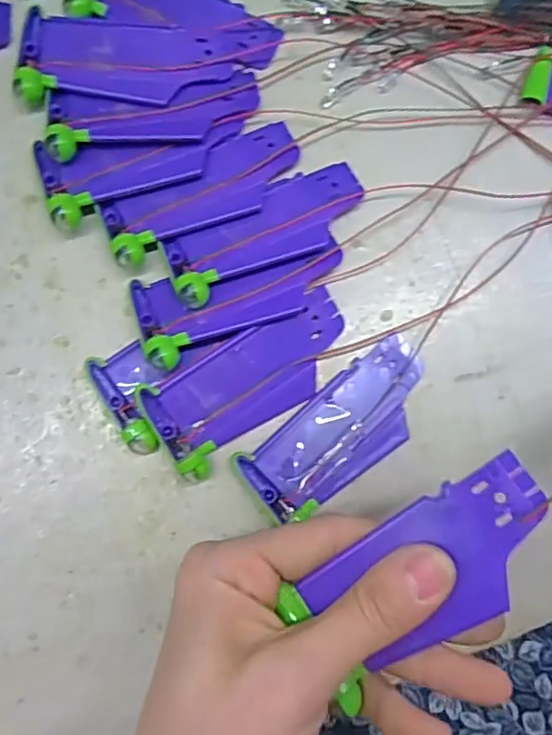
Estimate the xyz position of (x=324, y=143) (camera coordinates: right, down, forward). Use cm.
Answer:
(2.2, -10.0, 26.5)

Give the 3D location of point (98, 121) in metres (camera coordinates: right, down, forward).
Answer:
(-0.075, -0.104, 0.249)

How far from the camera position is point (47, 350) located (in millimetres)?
250

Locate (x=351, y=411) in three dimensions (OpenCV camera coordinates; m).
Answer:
(0.032, 0.018, 0.253)

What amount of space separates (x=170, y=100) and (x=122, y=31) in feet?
0.126

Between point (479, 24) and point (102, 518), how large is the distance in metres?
0.276

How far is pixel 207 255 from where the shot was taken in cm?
24.8

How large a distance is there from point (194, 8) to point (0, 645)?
27.7 cm

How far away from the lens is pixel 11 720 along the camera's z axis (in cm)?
23.1

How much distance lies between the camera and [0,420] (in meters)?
0.243

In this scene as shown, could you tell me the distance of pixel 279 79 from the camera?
268 mm

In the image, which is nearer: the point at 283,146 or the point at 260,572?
the point at 260,572

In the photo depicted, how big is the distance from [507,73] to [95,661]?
0.307 m

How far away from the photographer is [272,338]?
24.7 cm

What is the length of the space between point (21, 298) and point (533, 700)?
0.341 meters

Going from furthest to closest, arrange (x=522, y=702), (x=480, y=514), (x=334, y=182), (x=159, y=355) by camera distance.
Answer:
(x=522, y=702)
(x=334, y=182)
(x=159, y=355)
(x=480, y=514)

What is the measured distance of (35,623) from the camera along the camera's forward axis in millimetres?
236

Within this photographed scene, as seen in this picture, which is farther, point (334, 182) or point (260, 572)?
point (334, 182)

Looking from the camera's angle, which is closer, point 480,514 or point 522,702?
point 480,514

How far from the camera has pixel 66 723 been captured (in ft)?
0.759

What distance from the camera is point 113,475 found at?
0.246 metres

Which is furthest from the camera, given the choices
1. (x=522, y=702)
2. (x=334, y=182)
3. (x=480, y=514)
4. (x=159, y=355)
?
(x=522, y=702)
